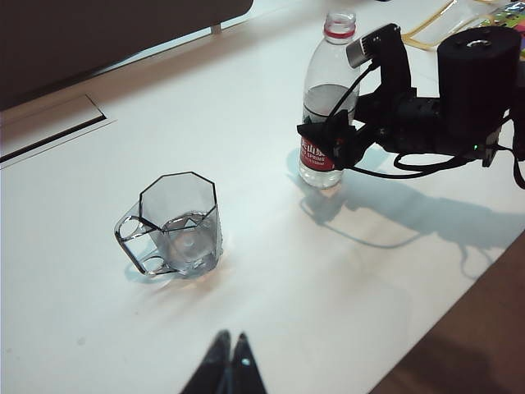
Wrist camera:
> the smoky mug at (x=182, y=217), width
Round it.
10 cm
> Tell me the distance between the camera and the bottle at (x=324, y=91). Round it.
41 cm
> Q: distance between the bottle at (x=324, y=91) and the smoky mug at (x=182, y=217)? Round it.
22 cm
